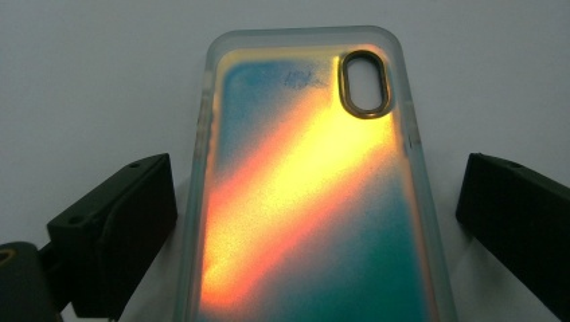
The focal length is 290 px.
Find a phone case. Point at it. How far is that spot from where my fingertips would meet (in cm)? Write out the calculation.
Where the fingertips would meet: pixel (311, 166), depth ≈ 11.2 cm
Phone case: pixel (313, 247), depth ≈ 9.2 cm
Ahead = object depth − fingertip depth = 9.2 − 11.2 = -2.0 cm
Right of the fingertips ≈ -0.1 cm
Down from the fingertips ≈ 2.5 cm
Distance = √(ahead² + right² + down²) = √((-2.0)² + (-0.1)² + 2.5²) = 3.2 cm
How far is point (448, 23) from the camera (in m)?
0.131
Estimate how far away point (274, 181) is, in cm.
10.1
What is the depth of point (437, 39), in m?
0.127
